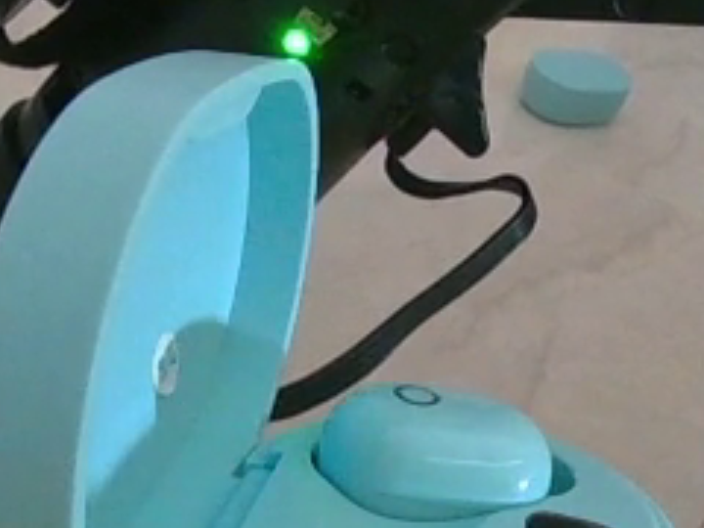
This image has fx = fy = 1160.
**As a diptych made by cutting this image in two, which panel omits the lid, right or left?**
right

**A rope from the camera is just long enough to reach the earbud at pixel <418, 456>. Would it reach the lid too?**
yes

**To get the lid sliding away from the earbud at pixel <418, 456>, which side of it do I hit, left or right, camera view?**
right

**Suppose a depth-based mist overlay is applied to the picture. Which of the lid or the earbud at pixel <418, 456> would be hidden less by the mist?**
the lid

